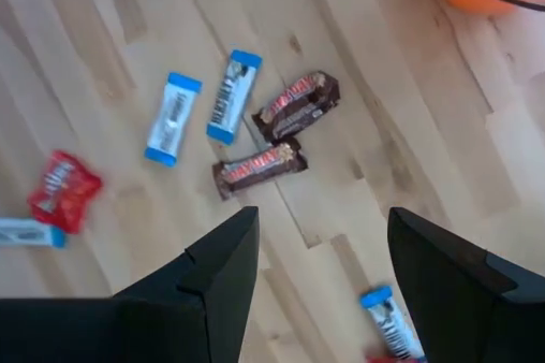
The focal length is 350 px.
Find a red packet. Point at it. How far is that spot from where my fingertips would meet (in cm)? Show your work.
Where the fingertips would meet: pixel (333, 226), depth ≈ 10.9 cm
Red packet: pixel (69, 187), depth ≈ 36.7 cm
Forward = object depth − fingertip depth = 36.7 − 10.9 = 25.8 cm
Right of the fingertips ≈ -25.5 cm
Down from the fingertips ≈ 0.3 cm
Total distance = √(forward² + right² + down²) = √(25.8² + (-25.5)² + 0.3²) = 36.3 cm
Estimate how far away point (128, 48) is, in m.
0.371
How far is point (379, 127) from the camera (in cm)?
35.8
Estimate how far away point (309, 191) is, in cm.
36.8
